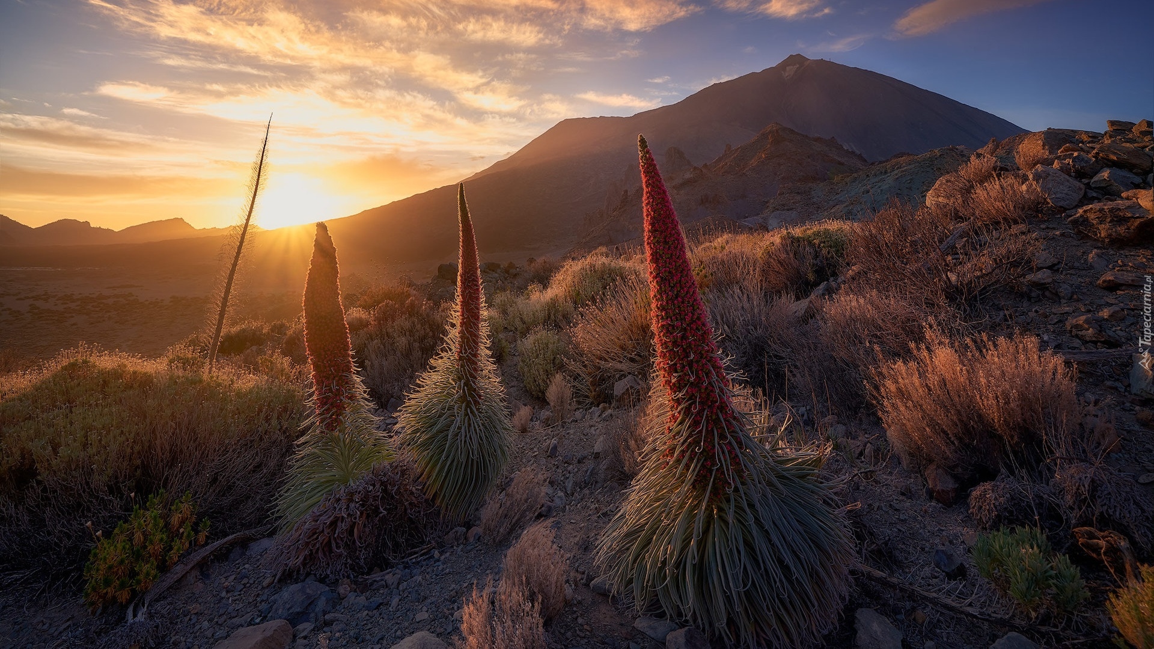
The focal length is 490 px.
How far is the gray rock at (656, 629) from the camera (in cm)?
218.9
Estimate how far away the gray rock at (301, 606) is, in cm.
271.9
